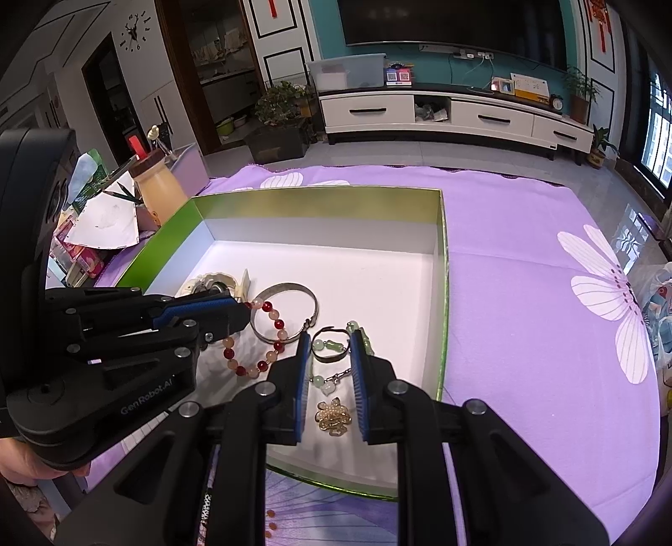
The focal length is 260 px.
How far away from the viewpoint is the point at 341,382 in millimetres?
172

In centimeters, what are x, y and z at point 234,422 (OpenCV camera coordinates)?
(-2.8, 4.2, 6.1)

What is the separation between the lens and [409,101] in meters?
1.298

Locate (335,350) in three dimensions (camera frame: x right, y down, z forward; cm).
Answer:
(0.2, 5.9, 19.1)

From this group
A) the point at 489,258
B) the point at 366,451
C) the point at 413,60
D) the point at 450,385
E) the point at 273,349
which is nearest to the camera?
the point at 366,451

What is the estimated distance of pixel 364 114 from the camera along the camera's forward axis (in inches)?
56.81

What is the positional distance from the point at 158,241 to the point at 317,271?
179mm

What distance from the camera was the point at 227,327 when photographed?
0.141m

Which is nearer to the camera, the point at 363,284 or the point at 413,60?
the point at 363,284

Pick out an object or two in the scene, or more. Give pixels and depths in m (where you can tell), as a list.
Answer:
- thin dark ring (331, 350)
- purple flowered cloth (525, 273): 0.204 m
- green-walled box (441, 269)
- gold flower brooch (334, 417): 0.144 m
- brown cap (145, 163): 0.273 m
- silver bangle (290, 294)

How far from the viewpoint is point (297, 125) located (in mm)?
1474

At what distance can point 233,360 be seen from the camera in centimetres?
19.7

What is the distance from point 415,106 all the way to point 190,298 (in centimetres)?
171.2

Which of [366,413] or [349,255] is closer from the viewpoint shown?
[366,413]

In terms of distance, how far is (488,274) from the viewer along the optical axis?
8.43 inches

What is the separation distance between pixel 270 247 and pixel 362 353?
0.213 meters

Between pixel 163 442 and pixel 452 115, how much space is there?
181.4cm

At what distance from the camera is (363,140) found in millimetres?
1620
